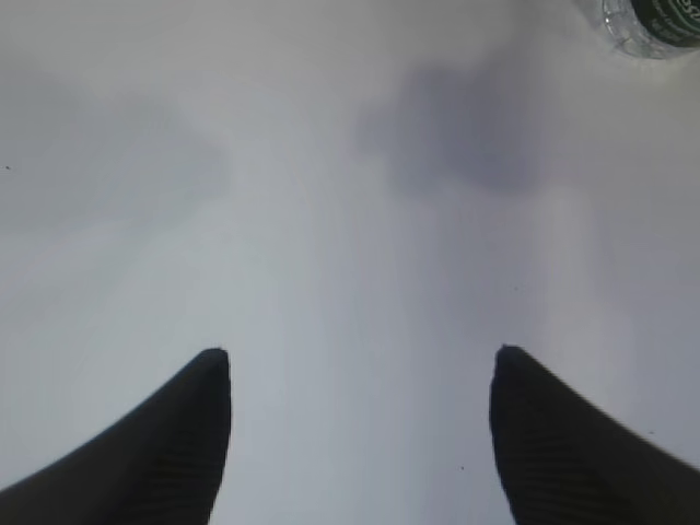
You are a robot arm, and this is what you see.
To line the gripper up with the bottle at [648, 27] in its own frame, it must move 76 mm up.
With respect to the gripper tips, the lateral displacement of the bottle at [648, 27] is 138 mm to the right.
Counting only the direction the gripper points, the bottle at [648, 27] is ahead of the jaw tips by 178 mm.
